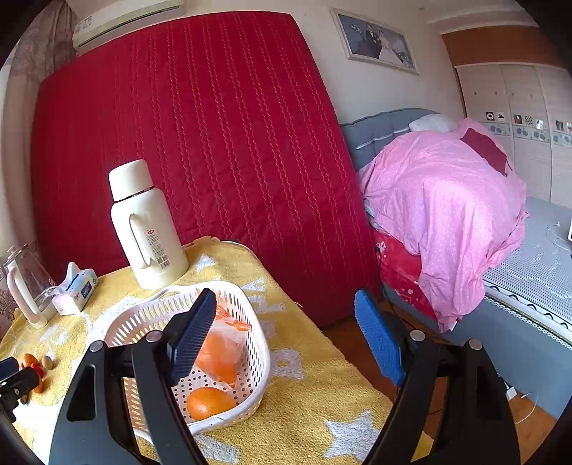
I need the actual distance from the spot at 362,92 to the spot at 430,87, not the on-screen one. Around 51.6 inches
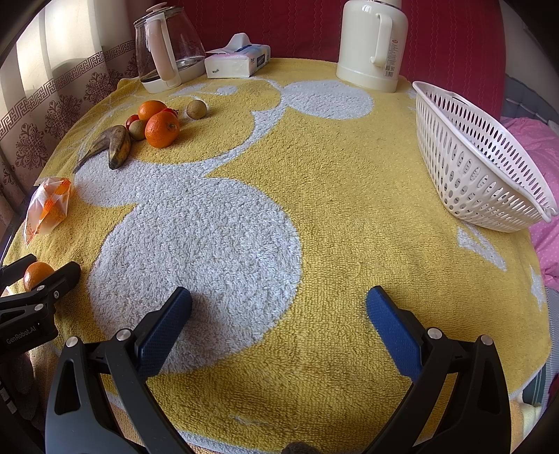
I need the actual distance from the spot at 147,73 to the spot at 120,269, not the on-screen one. Around 16.3 inches
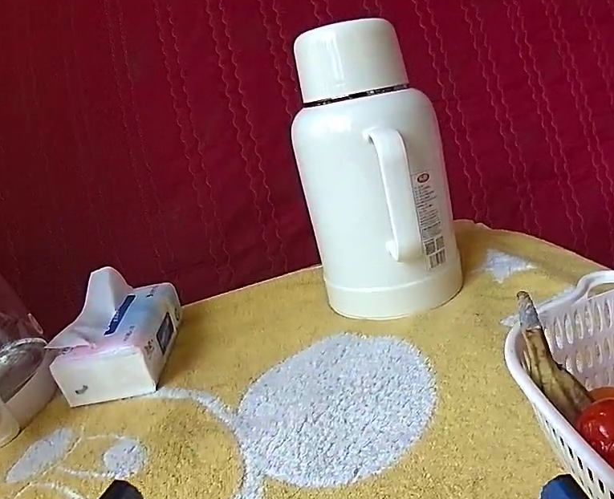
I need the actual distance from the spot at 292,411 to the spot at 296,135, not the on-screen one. Around 8.6 inches
